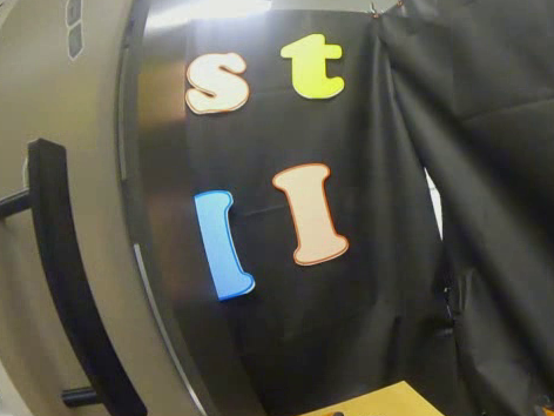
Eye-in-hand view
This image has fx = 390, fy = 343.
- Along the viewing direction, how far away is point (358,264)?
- 1114 mm
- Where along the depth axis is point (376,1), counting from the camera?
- 1293 mm
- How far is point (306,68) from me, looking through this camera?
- 1190 mm
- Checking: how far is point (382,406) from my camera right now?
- 755 mm
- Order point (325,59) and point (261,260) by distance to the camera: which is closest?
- point (261,260)
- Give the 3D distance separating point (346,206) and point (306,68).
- 545 mm
